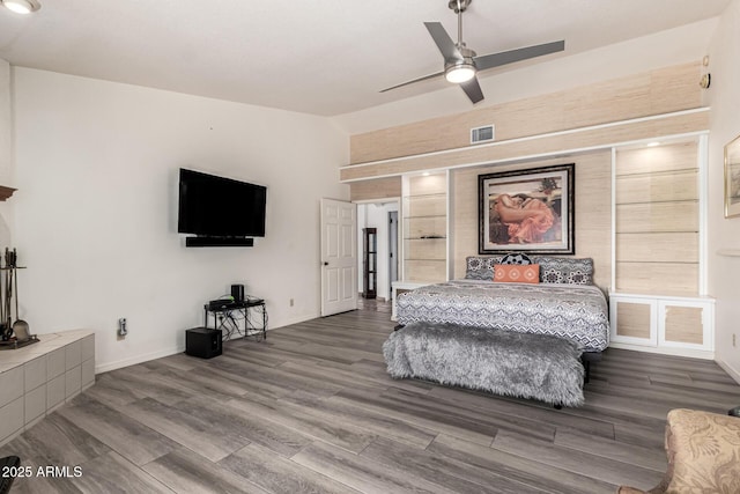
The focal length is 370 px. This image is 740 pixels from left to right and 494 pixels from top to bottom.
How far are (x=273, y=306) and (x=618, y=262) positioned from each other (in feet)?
15.8

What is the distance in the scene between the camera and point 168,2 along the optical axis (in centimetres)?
285

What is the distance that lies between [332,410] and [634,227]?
4411 mm

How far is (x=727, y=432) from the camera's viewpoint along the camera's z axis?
1.12 m

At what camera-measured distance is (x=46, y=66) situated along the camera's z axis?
345 centimetres

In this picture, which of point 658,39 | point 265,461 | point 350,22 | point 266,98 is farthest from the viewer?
point 266,98

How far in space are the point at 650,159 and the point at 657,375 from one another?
271 centimetres

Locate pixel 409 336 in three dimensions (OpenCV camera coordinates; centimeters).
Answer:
(38, 84, 348)

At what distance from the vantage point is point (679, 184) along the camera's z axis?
4.50 m

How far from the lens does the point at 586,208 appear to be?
504 cm

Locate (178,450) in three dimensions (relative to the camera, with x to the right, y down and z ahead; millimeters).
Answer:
(-1211, 1288, 2340)

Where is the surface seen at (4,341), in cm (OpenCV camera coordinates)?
(-293, 76, 296)

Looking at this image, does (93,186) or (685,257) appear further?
(685,257)

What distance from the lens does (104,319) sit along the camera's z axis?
385 cm

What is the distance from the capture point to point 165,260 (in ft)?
14.2

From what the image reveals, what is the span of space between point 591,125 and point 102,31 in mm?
5409

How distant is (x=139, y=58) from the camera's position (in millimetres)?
3557

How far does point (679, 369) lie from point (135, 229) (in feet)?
19.2

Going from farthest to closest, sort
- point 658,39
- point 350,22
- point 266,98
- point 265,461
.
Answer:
1. point 266,98
2. point 658,39
3. point 350,22
4. point 265,461

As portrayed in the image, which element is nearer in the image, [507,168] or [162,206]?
[162,206]

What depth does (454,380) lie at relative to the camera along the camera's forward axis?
10.5 feet

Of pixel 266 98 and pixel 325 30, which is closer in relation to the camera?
pixel 325 30

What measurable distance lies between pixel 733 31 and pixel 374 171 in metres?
4.59
